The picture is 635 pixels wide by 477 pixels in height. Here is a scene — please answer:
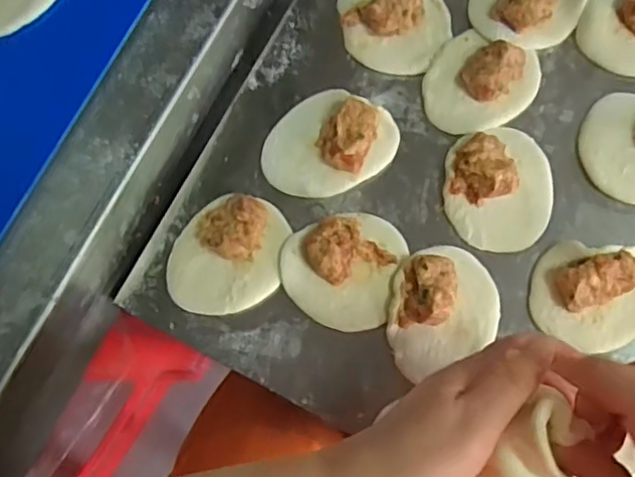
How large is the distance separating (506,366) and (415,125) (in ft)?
0.832

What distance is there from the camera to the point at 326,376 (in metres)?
0.440

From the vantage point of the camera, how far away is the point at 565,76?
18.99 inches

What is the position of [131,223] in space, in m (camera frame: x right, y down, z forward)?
(-0.141, -0.011, 0.467)

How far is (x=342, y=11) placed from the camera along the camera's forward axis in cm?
49.3

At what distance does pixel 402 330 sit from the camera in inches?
17.11

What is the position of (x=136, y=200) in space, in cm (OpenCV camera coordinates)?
(-13.5, -2.8, 46.0)

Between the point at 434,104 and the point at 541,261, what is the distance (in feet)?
0.481

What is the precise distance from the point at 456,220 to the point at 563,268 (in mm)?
84

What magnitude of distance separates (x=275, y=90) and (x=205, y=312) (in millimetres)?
187

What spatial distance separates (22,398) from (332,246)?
0.796 feet

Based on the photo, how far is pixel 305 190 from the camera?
46.5cm

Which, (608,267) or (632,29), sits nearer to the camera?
(608,267)

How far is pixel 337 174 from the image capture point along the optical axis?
466 mm

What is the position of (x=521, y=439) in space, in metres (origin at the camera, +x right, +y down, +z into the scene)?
(0.093, 0.091, 0.273)

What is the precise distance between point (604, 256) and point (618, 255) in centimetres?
1.1

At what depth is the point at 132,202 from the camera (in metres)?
0.457

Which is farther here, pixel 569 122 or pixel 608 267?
pixel 569 122

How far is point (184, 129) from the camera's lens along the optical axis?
47.8 cm

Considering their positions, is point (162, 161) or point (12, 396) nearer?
point (12, 396)

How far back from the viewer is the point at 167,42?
1.494ft
